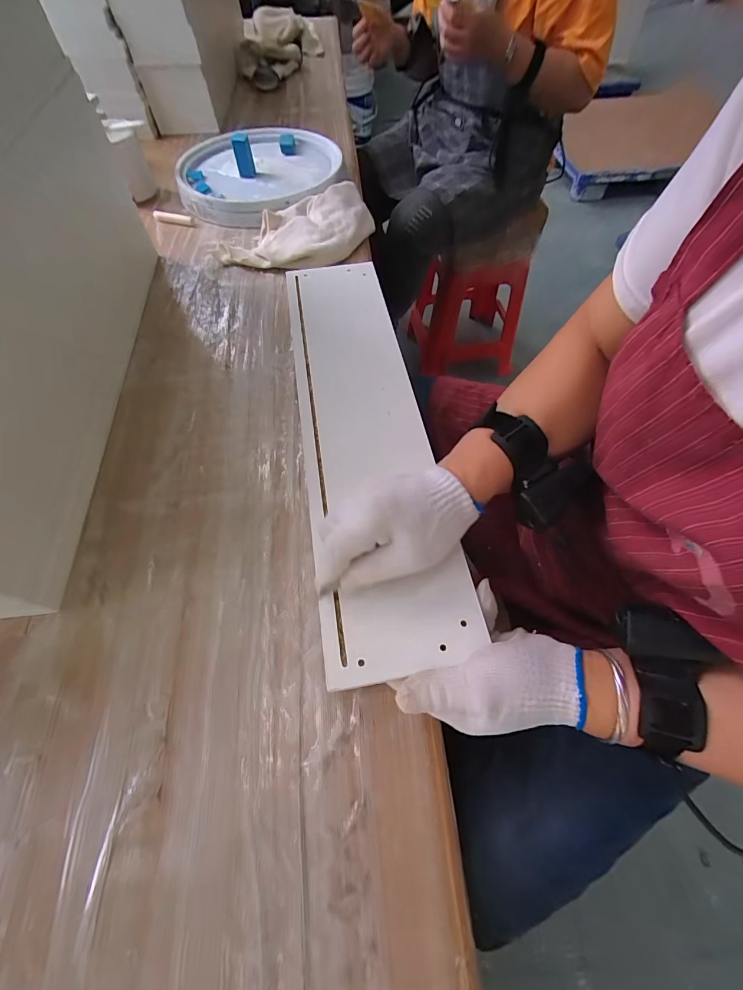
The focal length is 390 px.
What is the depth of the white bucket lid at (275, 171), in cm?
72.6
